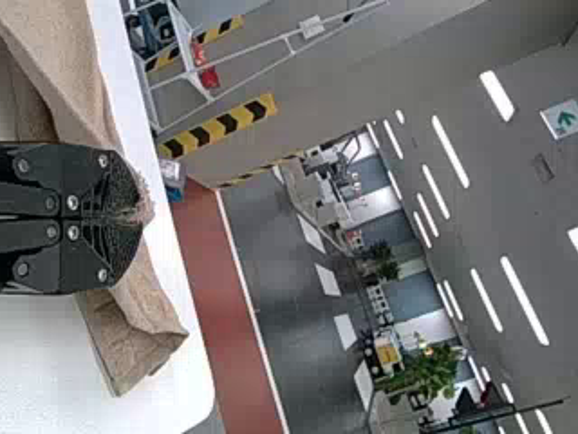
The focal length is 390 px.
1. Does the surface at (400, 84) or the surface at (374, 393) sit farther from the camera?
The surface at (374, 393).
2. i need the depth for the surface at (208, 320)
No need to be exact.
About 226cm.
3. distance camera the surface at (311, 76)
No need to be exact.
About 223cm.
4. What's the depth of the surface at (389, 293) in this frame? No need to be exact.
About 1388cm.
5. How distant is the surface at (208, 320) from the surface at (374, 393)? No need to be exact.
About 618cm.
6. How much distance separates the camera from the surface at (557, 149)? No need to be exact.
About 331cm.
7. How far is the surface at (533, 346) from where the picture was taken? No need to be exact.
About 609cm.
